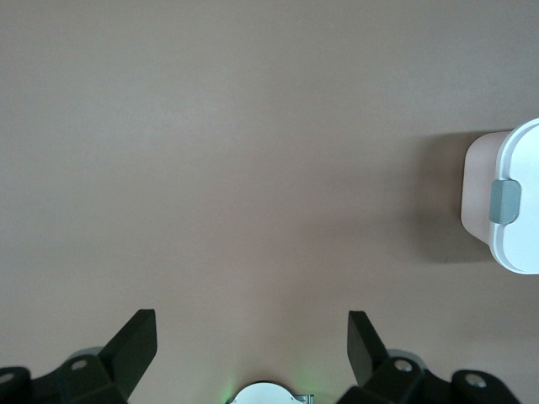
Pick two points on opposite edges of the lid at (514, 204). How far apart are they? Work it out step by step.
Physical size ≈ 21.3 cm
Edges: (514, 130), (514, 271)
Size in pixels = 271 - 130 = 141 px
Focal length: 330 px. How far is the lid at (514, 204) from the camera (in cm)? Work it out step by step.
Depth = focal length × physical size / size in pixels = 330 × 21.3 / 141 = 49.9 cm
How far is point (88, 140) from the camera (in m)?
0.612
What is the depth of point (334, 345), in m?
0.695
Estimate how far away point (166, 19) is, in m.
0.569
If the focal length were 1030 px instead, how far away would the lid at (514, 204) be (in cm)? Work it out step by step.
Depth = focal length × physical size / size in pixels = 1030 × 21.3 / 141 = 155.6 cm
